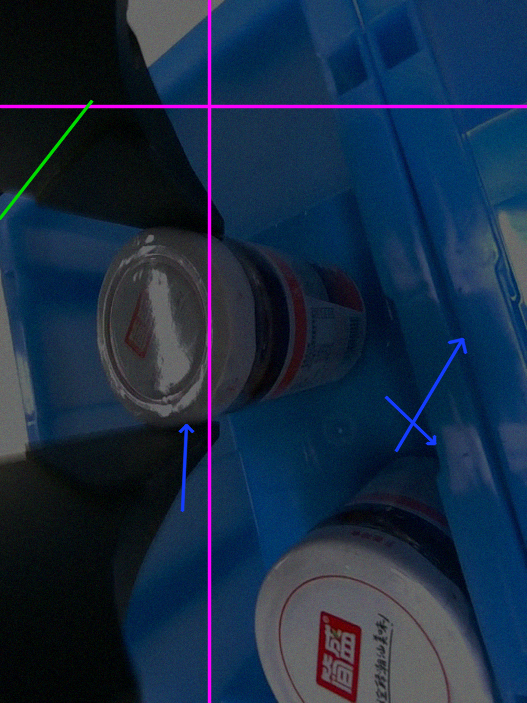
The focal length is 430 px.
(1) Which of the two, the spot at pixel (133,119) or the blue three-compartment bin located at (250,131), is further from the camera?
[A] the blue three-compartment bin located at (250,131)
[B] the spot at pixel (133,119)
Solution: [A]
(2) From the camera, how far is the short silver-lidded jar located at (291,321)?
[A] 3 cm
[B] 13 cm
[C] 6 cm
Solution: [B]
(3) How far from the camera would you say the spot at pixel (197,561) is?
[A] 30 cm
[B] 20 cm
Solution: [B]
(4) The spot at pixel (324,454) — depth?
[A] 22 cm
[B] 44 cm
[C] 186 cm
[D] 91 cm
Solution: [A]
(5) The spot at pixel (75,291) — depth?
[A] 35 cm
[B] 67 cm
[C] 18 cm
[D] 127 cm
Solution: [C]
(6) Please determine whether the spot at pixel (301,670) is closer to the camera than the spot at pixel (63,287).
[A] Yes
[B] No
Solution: [A]
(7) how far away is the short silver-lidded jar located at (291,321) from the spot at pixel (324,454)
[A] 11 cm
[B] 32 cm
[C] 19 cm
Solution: [A]
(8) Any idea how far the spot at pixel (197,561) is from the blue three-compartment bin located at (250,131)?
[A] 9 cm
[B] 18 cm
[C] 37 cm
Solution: [B]
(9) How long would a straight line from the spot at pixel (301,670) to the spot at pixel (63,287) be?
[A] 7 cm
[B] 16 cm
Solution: [B]
